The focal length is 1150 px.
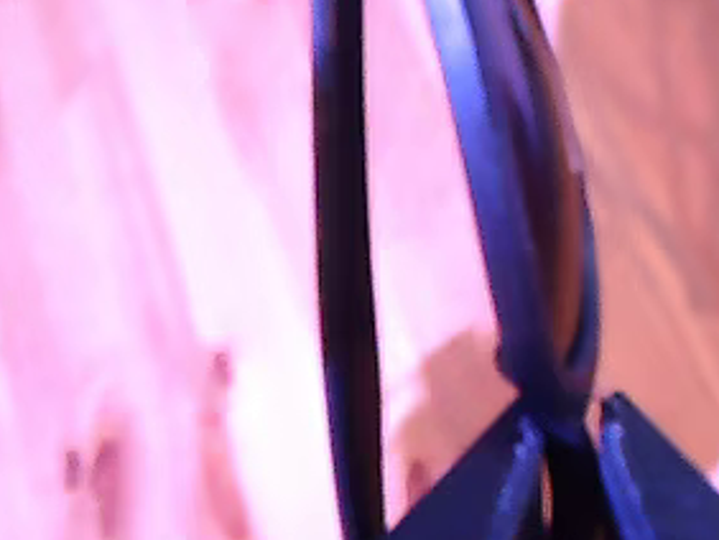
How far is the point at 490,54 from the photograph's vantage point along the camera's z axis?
0.112 m

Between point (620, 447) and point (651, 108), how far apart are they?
160mm

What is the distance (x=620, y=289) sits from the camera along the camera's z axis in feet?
0.869

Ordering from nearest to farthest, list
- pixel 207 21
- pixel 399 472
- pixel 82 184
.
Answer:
pixel 399 472, pixel 207 21, pixel 82 184

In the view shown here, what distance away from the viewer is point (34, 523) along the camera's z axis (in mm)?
501

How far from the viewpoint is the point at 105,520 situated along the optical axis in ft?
1.491

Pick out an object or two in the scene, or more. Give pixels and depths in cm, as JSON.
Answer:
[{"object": "sunglasses", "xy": [513, 143], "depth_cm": 11.4}, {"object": "bridge", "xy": [564, 449], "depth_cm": 11.7}]

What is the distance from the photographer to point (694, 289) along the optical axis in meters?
0.249

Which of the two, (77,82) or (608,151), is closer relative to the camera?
(608,151)

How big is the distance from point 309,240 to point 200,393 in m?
0.078

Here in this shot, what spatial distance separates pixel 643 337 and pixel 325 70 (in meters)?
0.157

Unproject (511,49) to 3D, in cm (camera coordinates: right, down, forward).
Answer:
(1.6, -2.3, 12.0)

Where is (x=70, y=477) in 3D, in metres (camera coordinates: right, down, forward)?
(-0.110, 0.079, 0.478)

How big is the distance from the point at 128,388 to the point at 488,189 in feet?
1.159

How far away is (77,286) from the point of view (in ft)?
1.575

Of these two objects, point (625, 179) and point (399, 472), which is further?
point (399, 472)

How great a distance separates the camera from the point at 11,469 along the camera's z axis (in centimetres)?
52.0

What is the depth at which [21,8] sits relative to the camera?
0.530m
